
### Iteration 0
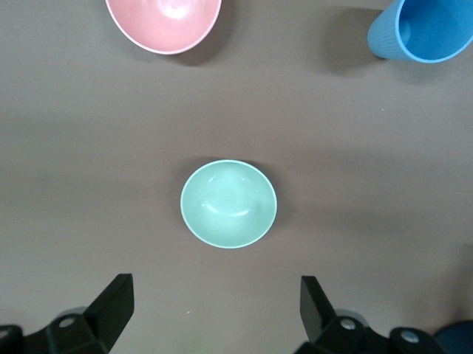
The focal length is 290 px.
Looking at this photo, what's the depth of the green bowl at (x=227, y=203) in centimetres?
45.4

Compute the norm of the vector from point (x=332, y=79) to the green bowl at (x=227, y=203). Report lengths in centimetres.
23.8


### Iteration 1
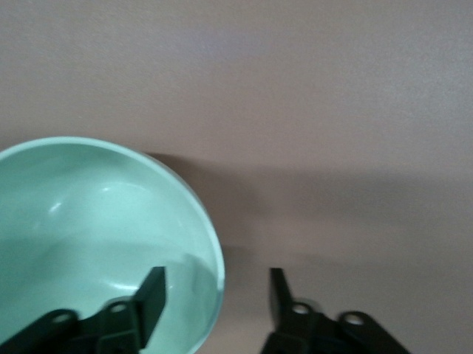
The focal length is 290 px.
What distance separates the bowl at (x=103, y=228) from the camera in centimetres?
18.6


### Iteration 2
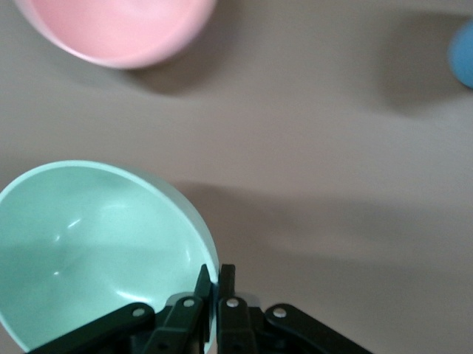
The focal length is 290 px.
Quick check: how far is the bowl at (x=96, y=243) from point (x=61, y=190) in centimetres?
4.8

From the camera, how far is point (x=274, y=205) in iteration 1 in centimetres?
18.8

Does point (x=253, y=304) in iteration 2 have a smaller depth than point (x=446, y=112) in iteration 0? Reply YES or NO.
YES

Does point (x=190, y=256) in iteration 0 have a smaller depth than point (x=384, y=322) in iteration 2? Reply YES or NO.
NO

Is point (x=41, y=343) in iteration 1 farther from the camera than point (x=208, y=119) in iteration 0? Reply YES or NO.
NO

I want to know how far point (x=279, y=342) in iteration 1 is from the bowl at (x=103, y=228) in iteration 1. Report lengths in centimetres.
14.2

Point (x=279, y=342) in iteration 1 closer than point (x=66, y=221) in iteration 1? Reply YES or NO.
YES

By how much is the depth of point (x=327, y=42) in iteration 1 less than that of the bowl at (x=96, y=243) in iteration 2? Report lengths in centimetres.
3.0

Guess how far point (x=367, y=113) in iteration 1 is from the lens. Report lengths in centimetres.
17.5

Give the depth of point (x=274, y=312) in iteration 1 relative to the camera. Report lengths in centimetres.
13.4

